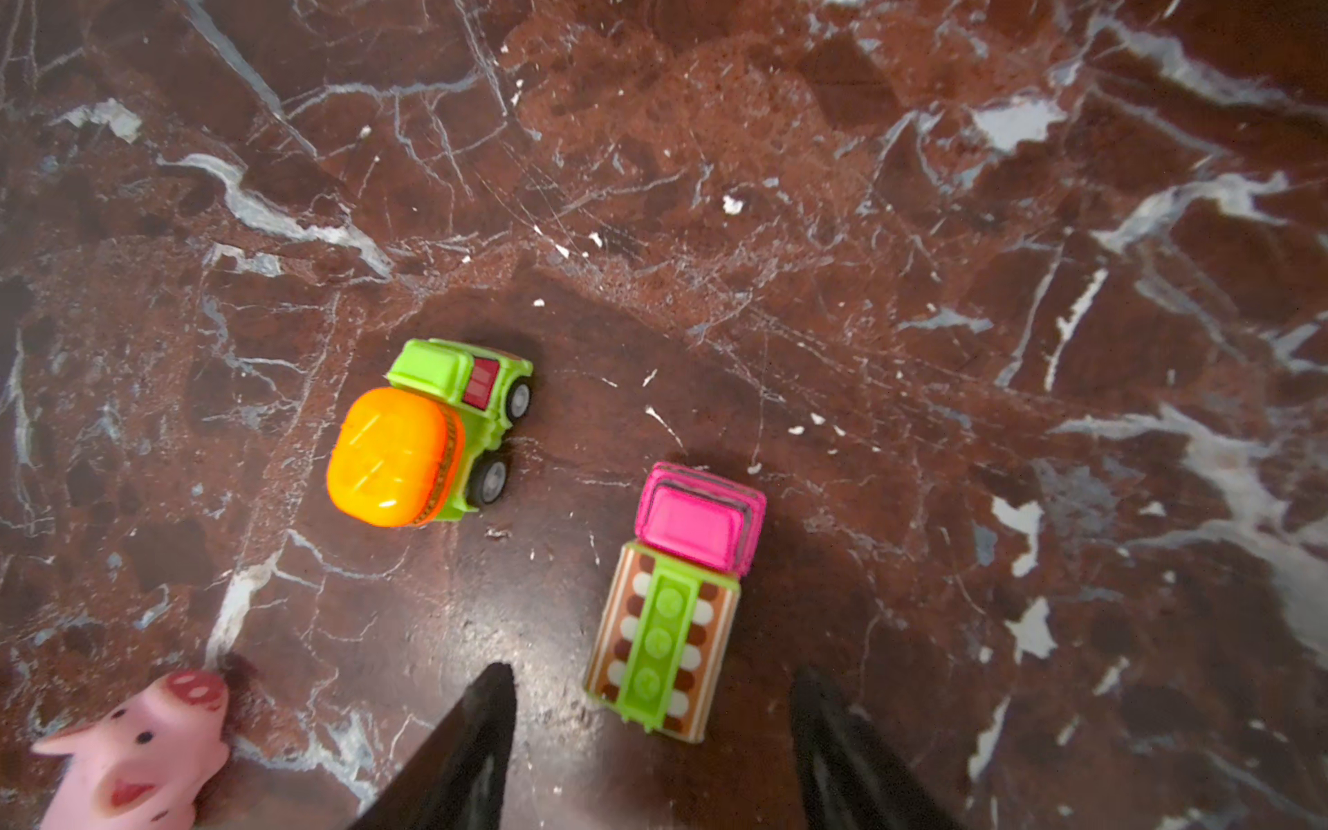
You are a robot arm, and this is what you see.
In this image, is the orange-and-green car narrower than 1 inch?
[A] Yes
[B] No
B
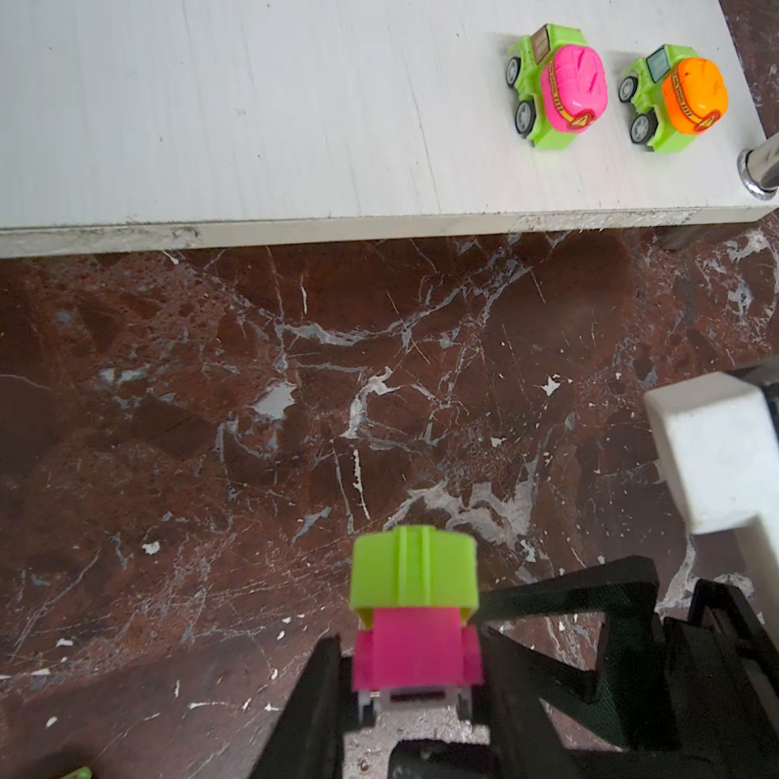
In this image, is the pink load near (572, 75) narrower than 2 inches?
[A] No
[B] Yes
B
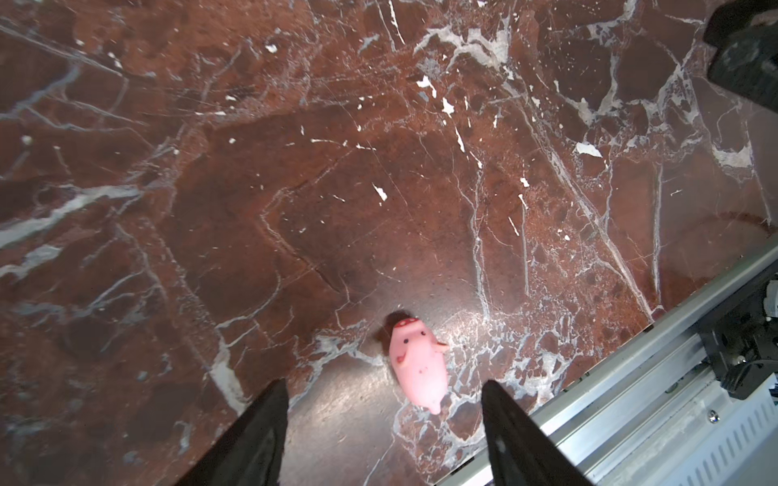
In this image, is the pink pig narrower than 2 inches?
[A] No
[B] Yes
B
